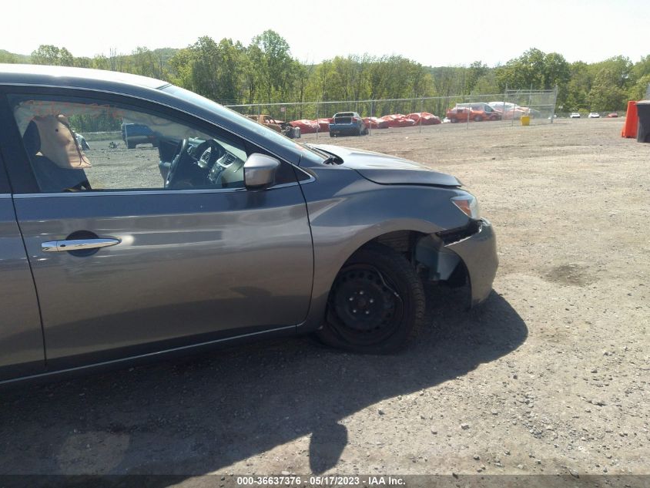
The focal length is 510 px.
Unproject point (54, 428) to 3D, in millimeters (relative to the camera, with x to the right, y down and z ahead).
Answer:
(-1498, 1018, 2831)

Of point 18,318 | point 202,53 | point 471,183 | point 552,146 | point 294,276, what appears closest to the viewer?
point 18,318

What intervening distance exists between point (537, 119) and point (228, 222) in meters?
37.4

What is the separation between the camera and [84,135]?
280cm

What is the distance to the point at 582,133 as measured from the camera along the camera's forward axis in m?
22.1

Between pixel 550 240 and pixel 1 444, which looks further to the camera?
pixel 550 240

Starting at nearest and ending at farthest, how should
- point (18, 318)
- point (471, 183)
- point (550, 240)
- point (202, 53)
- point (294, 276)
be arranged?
point (18, 318) → point (294, 276) → point (550, 240) → point (471, 183) → point (202, 53)

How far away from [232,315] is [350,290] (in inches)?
31.3

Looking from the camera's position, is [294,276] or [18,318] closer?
[18,318]

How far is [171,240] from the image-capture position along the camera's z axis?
8.87 feet

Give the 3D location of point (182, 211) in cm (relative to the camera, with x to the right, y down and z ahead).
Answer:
(-77, -17, 275)

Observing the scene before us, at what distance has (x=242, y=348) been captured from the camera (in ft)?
11.9

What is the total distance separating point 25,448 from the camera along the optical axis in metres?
2.67

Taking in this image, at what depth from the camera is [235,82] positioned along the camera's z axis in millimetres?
59866

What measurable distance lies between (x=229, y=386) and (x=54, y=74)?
6.69 feet

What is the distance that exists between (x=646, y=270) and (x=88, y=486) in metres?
4.90

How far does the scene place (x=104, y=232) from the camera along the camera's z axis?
8.47 ft

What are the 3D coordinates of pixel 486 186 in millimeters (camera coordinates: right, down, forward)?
(2979, -1067, 9456)

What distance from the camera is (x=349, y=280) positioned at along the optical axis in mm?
3305

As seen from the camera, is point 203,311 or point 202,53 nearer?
point 203,311

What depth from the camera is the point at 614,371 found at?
10.6 ft

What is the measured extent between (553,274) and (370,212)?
8.34 feet

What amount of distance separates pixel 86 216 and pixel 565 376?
291 centimetres
